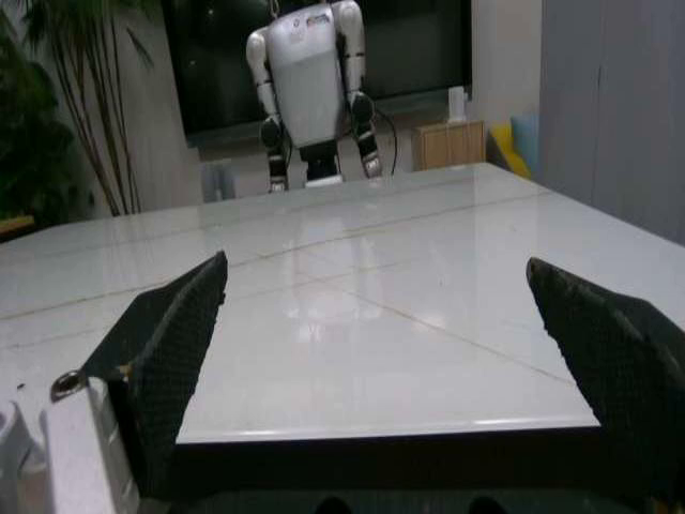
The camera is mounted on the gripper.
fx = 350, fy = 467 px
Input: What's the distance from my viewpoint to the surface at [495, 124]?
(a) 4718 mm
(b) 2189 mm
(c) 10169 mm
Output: b
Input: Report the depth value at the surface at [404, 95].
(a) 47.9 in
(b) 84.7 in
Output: b
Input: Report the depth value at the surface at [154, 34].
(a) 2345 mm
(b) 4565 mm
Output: a
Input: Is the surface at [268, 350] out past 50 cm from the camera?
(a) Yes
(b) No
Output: b
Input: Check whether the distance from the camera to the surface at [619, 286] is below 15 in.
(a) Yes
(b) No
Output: a
